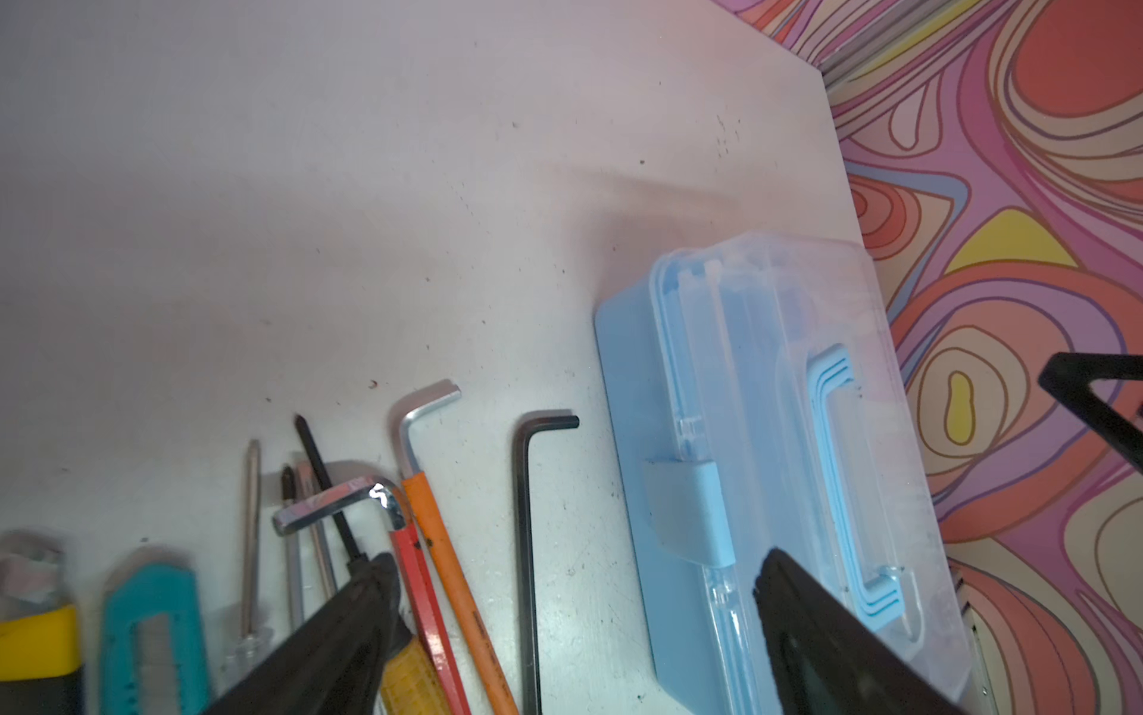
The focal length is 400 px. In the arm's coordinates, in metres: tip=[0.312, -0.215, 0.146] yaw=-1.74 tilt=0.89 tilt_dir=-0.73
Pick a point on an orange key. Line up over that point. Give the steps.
Orange key: pixel (457, 581)
Going straight down, the gripper lands at: (427, 520)
Gap right in the image ≈ 0.017 m
Gap up in the image ≈ -0.028 m
Image right, in the arm's axes = (cos(yaw), sin(yaw)) = (cos(-1.74), sin(-1.74)) = (-0.168, -0.986)
Image up, in the arm's axes = (-sin(yaw), cos(yaw)) = (0.986, -0.168)
Move = gap right · image right + gap up · image up = 0.017 · (-0.168, -0.986) + (-0.028) · (0.986, -0.168) = (-0.030, -0.012) m
Target = tip + move = (0.312, -0.215) + (-0.030, -0.012) = (0.282, -0.227) m
Length of the move = √((-0.030)² + (-0.012)²) = 0.032 m
Lined up to begin with (within 0.02 m)? 0.032 ≥ 0.02, so no
